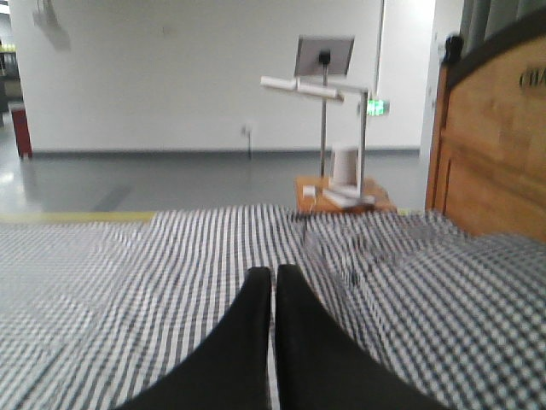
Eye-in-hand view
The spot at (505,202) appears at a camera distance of 1102 mm.
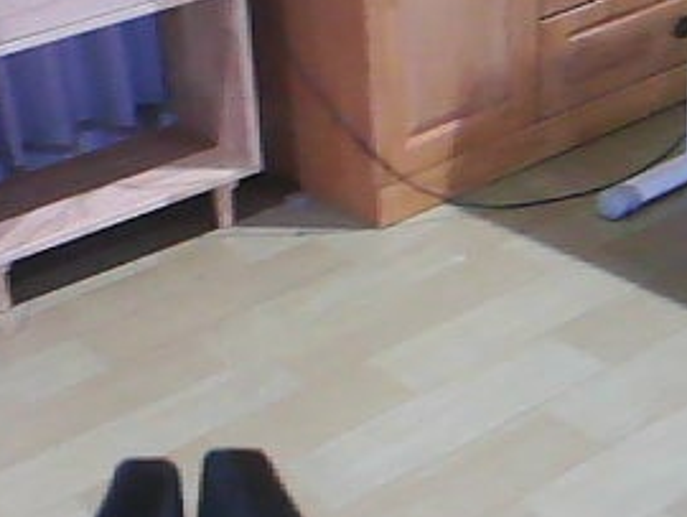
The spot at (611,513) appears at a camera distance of 1568 mm.
